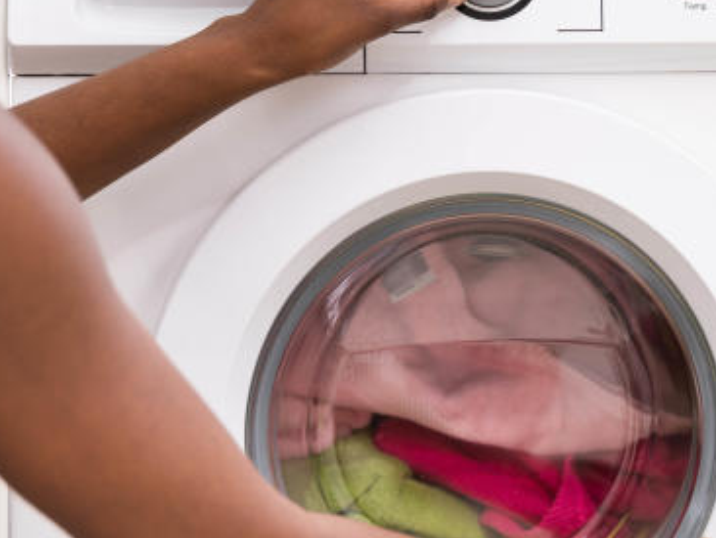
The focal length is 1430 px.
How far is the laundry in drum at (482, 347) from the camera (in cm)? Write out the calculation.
Edge pixels: (271, 418), (692, 418)
Actual size ≈ 29.4 cm
Size in pixels = 692 - 271 = 421 px
Depth = focal length · actual size / size in pixels = 1430 · 29.4 / 421 = 99.9 cm
